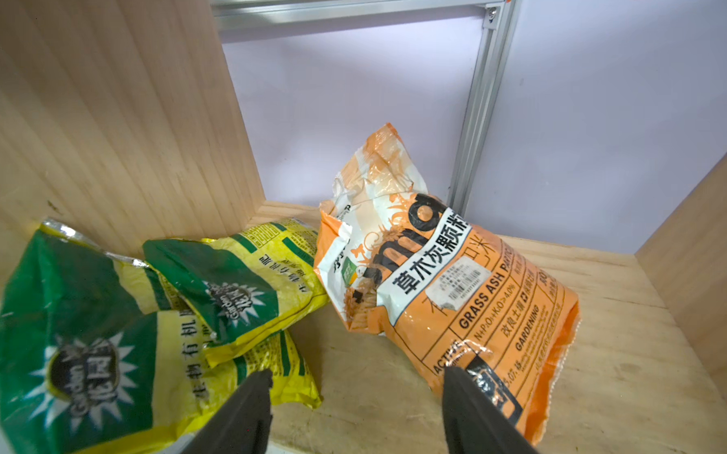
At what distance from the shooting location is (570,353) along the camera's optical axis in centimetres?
19.7

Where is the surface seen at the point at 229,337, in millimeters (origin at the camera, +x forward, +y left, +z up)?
(132, 66, -51)

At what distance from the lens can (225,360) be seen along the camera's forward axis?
0.12m

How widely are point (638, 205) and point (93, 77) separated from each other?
1.530ft

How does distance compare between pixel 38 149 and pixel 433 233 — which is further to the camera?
pixel 433 233

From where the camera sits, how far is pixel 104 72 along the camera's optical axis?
0.14 m

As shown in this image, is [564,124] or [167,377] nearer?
[167,377]

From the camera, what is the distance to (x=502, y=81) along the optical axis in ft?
1.45

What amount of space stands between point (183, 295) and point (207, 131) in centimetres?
13.4

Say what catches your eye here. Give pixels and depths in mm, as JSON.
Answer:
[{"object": "orange fertilizer bag", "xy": [454, 293], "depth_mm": 162}]

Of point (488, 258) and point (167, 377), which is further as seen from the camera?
point (488, 258)

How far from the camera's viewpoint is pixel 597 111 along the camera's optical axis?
322 millimetres

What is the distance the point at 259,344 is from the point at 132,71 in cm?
16.4

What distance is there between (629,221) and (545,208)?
0.11 m

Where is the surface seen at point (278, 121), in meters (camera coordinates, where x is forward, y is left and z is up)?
(0.368, 0.117, 0.134)

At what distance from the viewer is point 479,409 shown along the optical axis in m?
0.07

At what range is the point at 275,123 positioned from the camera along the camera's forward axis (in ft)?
1.21

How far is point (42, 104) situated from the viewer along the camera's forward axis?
118 mm
